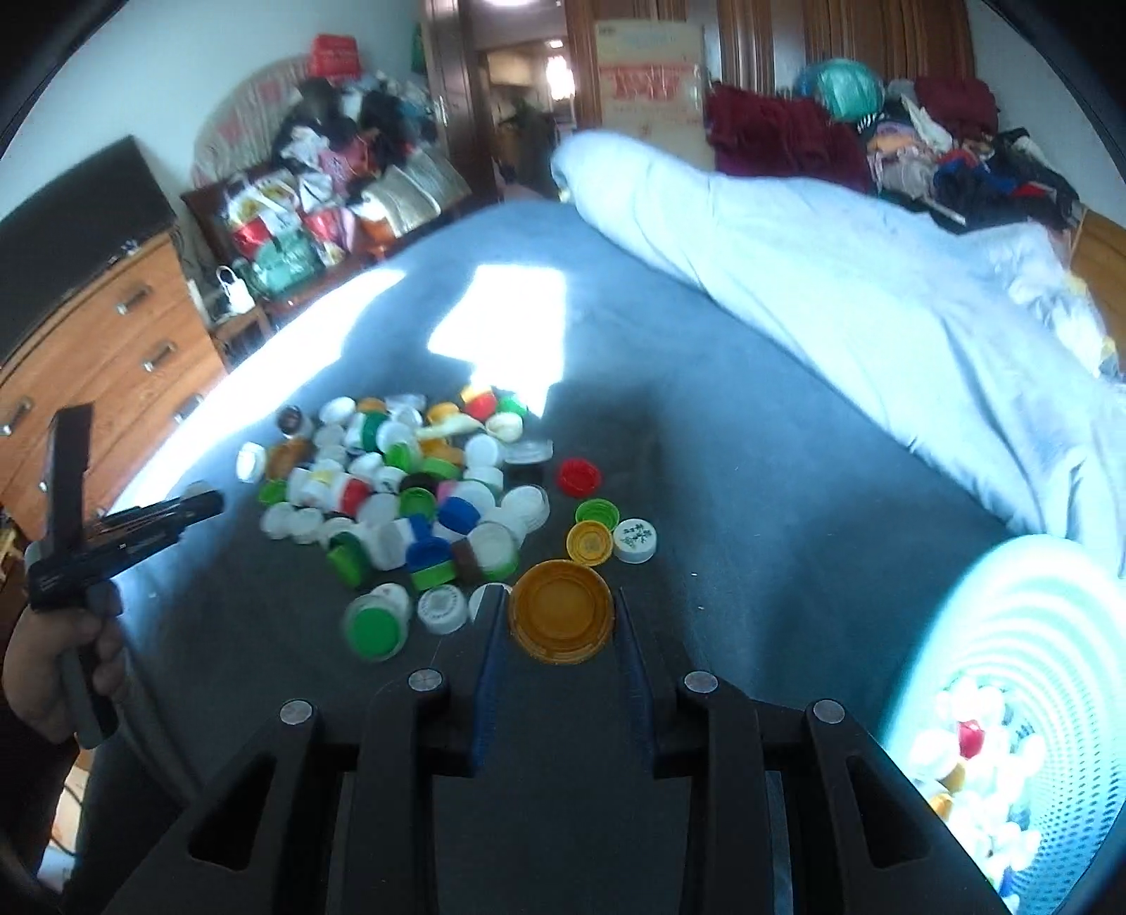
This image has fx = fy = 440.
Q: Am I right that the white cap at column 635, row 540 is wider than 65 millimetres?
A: Nope
